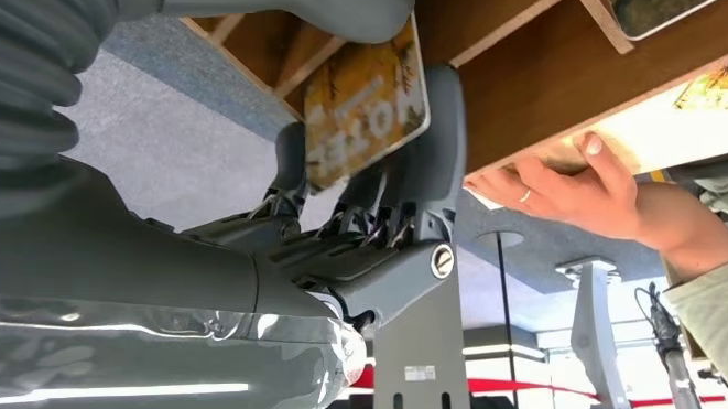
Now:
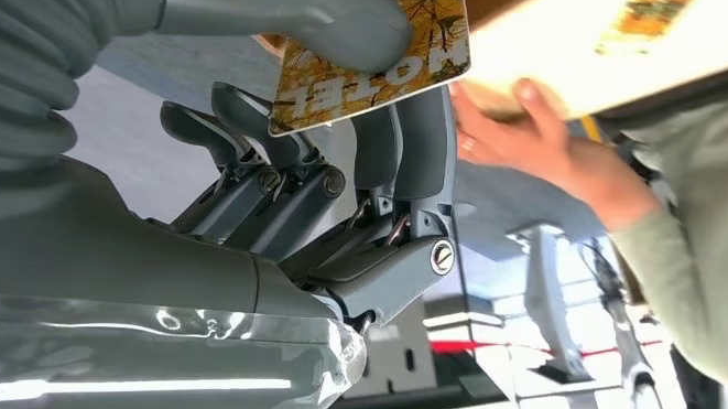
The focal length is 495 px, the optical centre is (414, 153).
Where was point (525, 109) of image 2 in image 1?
[589, 163]
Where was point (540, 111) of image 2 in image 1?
[606, 165]
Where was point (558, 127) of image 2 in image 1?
[627, 181]
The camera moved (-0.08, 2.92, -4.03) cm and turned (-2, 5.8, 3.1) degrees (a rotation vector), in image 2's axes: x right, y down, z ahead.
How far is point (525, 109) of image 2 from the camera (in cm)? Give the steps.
Match in image 1: (589, 163)
Lens distortion: small
Without the rotation = (589, 163) rotated by (2, -5.8, -3.1) degrees = (534, 138)
Parallax in y = 138 - 109 = 29 px
Pixels from centre = 138 - 153 = -15 px
Depth = (focal length * move down - pixels from centre * move ahead) / parallax = (495 * 2.92 - (-15) * (-4.03)) / 29 = (1445.4 - 60.45) / 29 = 1384.95 / 29 = 47.8 cm
